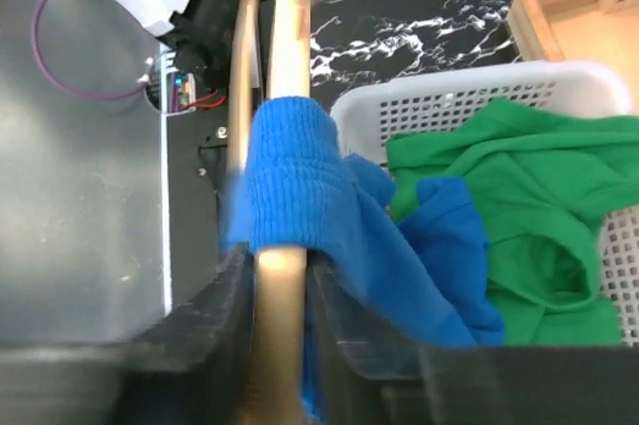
**Say the white basket at (429, 103) is blown leftward. Does it drift toward the middle or the edge of the image?**
the middle

**To group a napkin with the green garment at (545, 174), which side of the photo, left or right, should it be placed on?**
right

**Would the left arm have the shorter reach to the white basket at (429, 103), if arms stood at the photo's left and right edges?**
no

